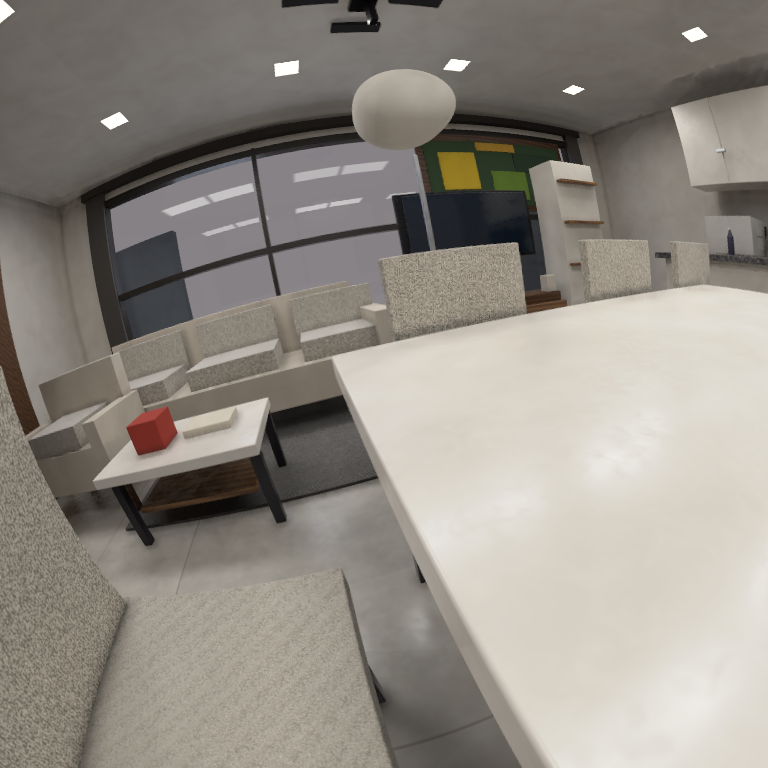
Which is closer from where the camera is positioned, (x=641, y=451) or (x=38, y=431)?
(x=641, y=451)

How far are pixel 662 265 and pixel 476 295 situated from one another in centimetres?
487.7

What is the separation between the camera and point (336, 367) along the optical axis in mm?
739

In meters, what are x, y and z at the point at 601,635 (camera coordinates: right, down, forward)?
(0.110, 0.127, 0.113)

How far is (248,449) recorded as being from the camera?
1222mm

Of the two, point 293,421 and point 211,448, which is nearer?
point 211,448

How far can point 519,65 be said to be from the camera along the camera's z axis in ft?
6.969

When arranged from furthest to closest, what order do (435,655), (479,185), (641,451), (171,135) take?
(479,185)
(171,135)
(435,655)
(641,451)

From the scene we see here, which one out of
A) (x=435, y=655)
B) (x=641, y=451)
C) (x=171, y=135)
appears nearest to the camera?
(x=641, y=451)

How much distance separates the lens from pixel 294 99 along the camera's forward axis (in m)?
2.491

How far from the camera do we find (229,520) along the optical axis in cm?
144.9

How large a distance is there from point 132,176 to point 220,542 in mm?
3984

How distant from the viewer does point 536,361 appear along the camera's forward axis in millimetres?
528

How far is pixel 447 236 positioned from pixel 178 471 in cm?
279.4

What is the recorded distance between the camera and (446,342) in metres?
0.768

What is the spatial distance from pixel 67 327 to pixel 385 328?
3.835 meters

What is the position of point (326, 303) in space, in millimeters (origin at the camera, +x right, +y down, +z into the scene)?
(-457, -639, 2622)

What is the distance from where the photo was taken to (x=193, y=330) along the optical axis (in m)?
2.474

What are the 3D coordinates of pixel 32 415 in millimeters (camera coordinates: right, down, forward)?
(-2817, 252, 1665)

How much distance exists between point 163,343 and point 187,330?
23.4 cm

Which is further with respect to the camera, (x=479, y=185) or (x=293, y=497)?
(x=479, y=185)

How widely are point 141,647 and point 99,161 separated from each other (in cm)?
418.4

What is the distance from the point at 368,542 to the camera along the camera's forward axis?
1212mm
